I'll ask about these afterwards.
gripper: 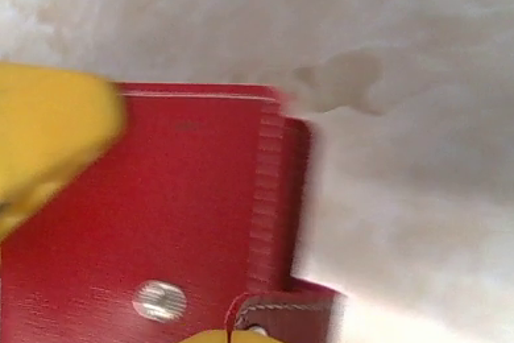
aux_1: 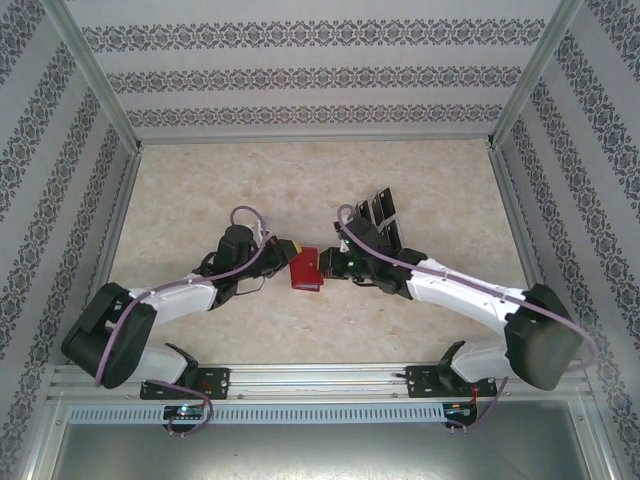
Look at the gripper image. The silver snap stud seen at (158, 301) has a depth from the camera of 12.1 cm.
